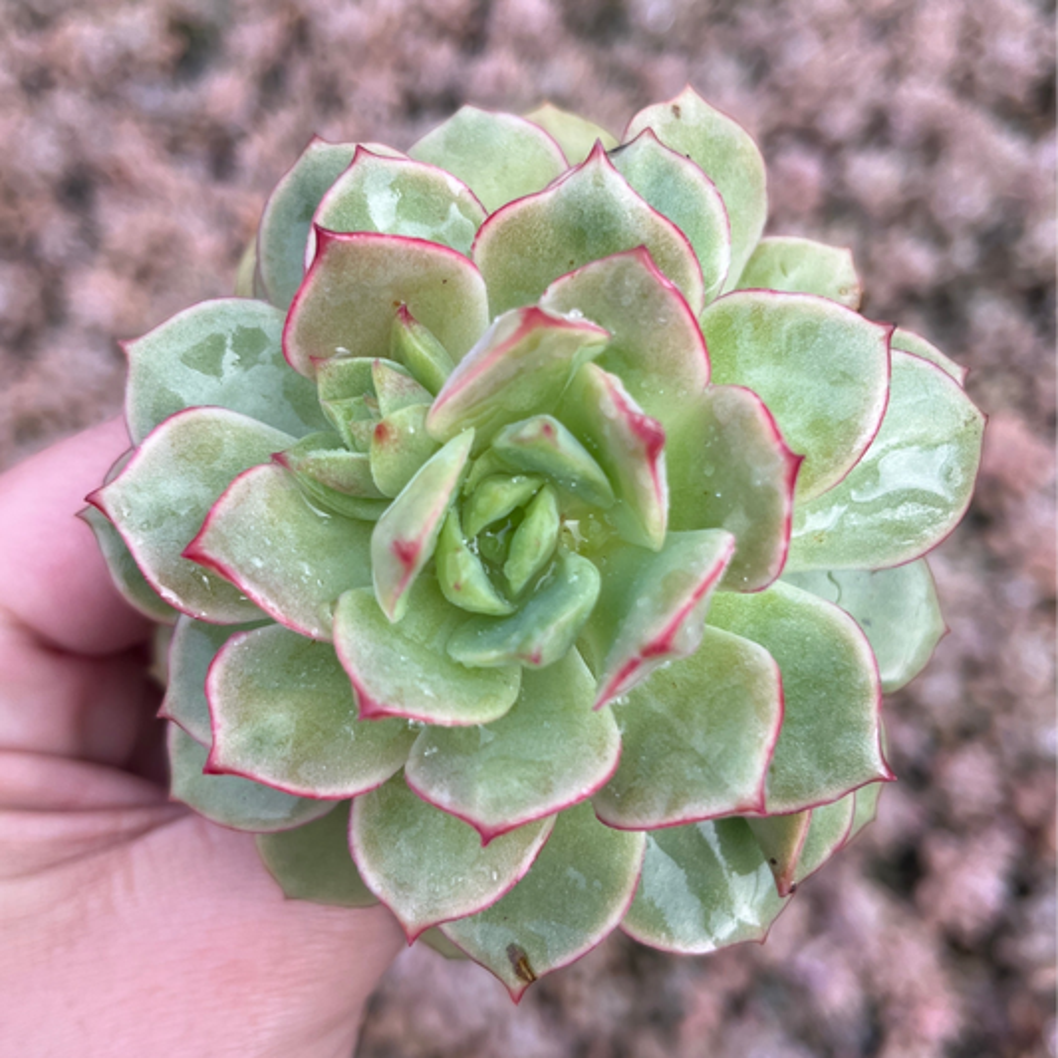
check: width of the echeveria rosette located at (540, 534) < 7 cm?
nope
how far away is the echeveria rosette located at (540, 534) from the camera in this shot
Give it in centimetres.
14.6
